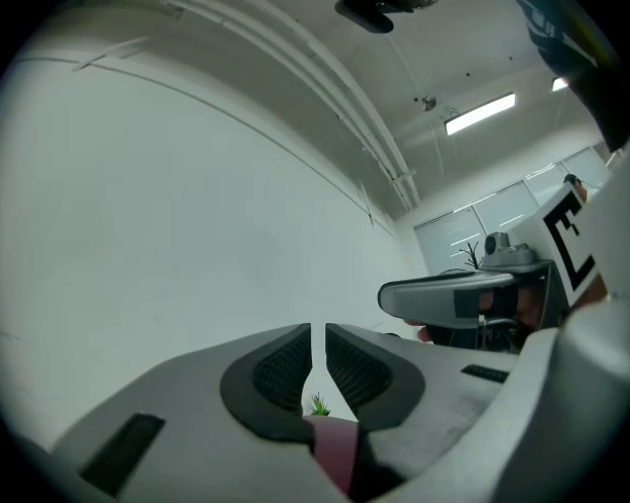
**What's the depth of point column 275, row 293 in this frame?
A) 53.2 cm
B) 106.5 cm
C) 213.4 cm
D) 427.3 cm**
A) 53.2 cm

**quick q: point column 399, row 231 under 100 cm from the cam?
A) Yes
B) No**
B) No

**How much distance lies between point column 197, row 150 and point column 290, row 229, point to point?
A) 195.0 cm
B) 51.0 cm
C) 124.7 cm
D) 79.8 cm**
B) 51.0 cm

